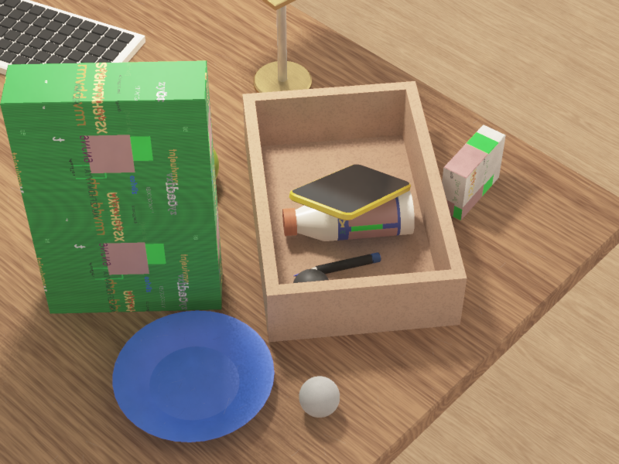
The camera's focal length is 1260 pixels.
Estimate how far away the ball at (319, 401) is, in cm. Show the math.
Actual span ~ 3.8 cm
Opposite edges: (319, 377), (319, 417)
Span in pixels = 417 - 377 = 40 px
Depth = focal length * actual span / span in pixels = 1260 * 3.8 / 40 = 119.7 cm
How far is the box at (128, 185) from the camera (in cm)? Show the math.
Actual span ~ 18.3 cm
Opposite edges: (21, 193), (215, 179)
Span in pixels = sqrt((215 - 21)**2 + (193 - 179)**2) = 195 px
Depth = focal length * actual span / span in pixels = 1260 * 18.3 / 195 = 118.2 cm
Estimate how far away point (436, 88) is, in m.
2.945
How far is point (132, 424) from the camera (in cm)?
123.0
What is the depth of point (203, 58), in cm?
160.1
